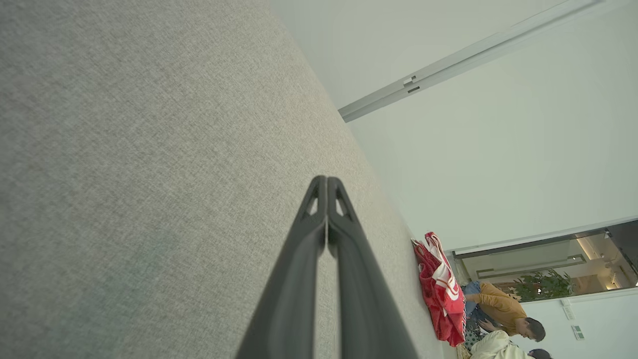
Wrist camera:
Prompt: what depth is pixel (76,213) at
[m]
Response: 0.105 m

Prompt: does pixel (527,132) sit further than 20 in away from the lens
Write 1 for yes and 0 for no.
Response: 1

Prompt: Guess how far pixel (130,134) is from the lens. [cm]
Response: 13.1 cm

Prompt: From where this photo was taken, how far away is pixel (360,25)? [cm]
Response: 60.9 cm

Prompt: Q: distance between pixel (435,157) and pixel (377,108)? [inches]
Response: 11.6 in

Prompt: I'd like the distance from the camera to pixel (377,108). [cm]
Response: 76.5 cm

